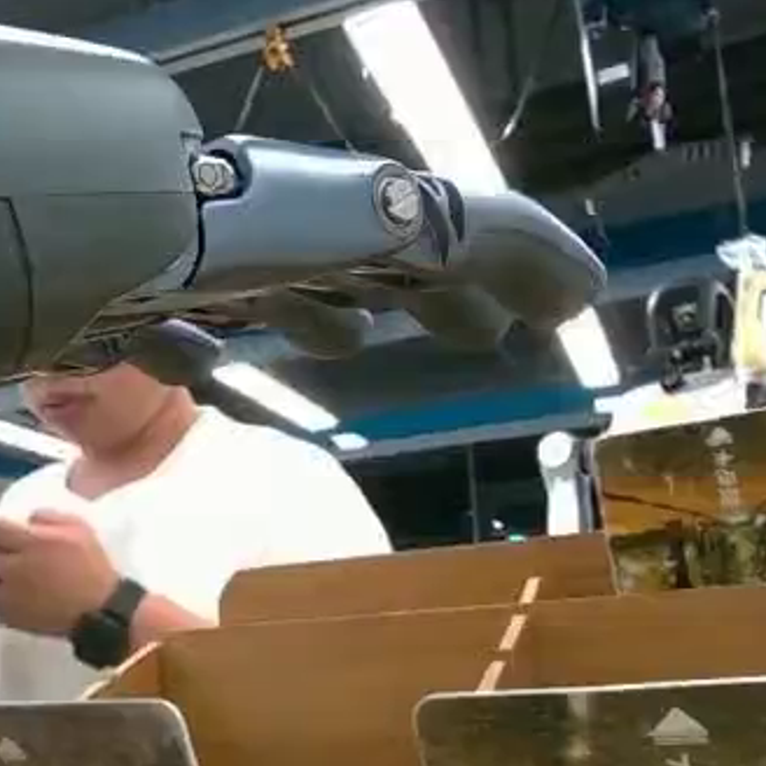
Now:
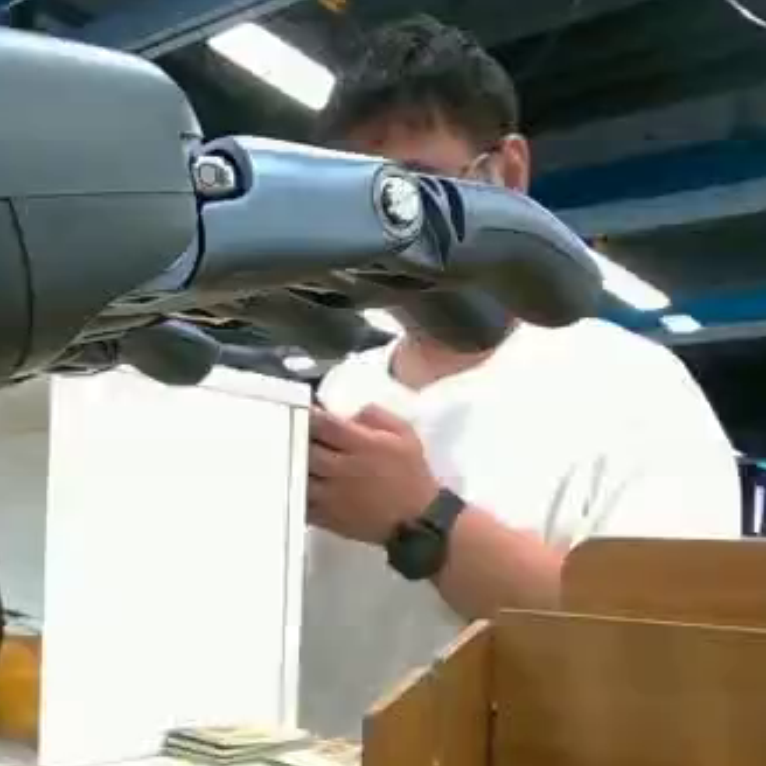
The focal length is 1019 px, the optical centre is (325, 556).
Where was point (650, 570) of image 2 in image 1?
[285, 590]
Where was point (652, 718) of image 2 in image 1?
[292, 700]
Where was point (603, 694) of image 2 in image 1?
[252, 688]
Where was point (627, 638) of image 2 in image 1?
[266, 638]
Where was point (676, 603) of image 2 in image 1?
[307, 614]
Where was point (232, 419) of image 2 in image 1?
out of view
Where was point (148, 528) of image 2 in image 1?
out of view
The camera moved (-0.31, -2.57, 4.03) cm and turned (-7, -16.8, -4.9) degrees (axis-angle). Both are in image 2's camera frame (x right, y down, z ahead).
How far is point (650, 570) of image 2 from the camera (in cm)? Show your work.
Same point in image 1: (285, 590)
Lens distortion: small
Corrected for the turn = (285, 590) rotated by (7, 16.8, 4.9) degrees = (593, 473)
Parallax in y = 473 - 570 = -97 px
Pixels from centre = 473 - 556 = -83 px
Depth = (focal length × move down - pixels from centre × move ahead) / parallax = (1019 × (-2.57) - (-83) × 4.03) / (-97) = (-2618.83 - (-334.49)) / (-97) = -2284.34 / (-97) = 23.5 cm
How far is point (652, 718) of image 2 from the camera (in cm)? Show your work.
Same point in image 1: (292, 700)
Lens distortion: small
Corrected for the turn = (292, 700) rotated by (7, 16.8, 4.9) degrees = (589, 586)
Parallax in y = 586 - 718 = -132 px
Pixels from centre = 586 - 556 = 30 px
Depth = (focal length × move down - pixels from centre × move ahead) / parallax = (1019 × (-2.57) - 30 × 4.03) / (-132) = (-2618.83 - 120.9) / (-132) = -2739.73 / (-132) = 20.8 cm
